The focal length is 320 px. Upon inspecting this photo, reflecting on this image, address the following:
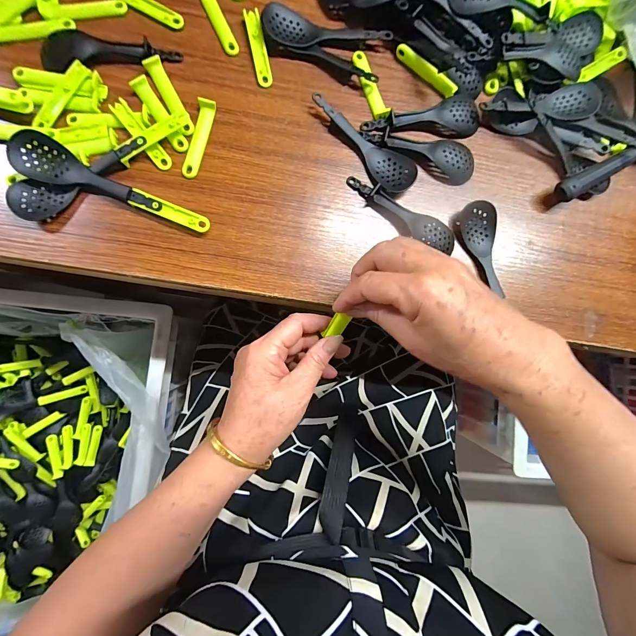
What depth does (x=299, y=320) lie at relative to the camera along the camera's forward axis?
277 millimetres

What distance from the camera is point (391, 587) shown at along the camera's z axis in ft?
0.687

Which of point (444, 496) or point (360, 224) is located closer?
point (360, 224)

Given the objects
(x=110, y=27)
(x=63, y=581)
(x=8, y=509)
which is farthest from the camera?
(x=8, y=509)

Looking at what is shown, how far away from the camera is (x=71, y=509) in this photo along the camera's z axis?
1.947 feet

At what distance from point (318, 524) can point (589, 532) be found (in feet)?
0.754

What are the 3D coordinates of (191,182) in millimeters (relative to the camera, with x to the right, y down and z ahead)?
(-125, -133, 311)

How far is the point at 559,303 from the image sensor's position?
0.338m

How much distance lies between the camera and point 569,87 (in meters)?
0.339

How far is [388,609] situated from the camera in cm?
19.6

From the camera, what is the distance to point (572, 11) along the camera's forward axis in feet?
1.084

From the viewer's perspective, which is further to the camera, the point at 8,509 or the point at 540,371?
the point at 8,509

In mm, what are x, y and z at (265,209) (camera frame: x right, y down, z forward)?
(-52, -108, 316)

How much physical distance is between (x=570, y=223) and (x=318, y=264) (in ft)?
0.919

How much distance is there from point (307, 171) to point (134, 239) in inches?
7.18

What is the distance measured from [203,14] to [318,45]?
0.395ft

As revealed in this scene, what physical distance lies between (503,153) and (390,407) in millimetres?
346

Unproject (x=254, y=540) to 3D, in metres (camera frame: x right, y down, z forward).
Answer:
(-0.061, 0.215, 0.305)

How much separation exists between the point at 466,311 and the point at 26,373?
2.532 feet

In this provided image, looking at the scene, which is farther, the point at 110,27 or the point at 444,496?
the point at 444,496

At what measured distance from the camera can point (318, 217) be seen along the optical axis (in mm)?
320

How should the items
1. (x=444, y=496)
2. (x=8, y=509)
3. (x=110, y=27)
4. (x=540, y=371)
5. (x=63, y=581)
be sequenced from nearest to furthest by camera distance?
1. (x=540, y=371)
2. (x=63, y=581)
3. (x=110, y=27)
4. (x=444, y=496)
5. (x=8, y=509)

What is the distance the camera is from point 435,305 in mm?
203
